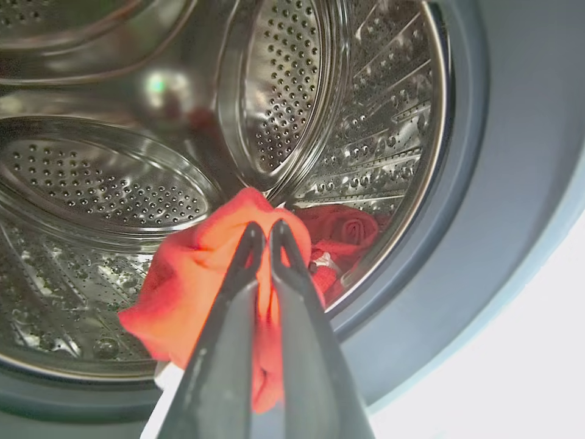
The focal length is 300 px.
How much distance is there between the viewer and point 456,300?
0.239 m

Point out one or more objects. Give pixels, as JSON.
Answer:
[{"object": "clothes", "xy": [202, 267]}, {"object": "shiny steel drum", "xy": [99, 183]}]

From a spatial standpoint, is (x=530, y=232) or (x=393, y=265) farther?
(x=393, y=265)

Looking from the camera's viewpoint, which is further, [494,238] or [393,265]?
[393,265]

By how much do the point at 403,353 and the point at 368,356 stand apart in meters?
0.028

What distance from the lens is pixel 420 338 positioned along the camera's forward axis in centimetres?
24.8

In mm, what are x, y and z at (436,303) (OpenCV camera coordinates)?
(115, 67, 250)

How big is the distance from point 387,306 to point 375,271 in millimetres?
42

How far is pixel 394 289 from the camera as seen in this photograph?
284 mm

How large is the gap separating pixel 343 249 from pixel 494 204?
16.8cm

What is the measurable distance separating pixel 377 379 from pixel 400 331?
43 millimetres

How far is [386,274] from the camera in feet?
0.981

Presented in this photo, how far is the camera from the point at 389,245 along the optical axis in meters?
0.316

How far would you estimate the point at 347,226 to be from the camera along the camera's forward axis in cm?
36.9

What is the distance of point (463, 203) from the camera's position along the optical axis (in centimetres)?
24.2

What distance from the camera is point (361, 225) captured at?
36.2 centimetres

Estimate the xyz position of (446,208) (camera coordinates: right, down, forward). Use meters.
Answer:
(0.128, -0.009, 0.258)

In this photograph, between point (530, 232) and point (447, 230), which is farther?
point (447, 230)
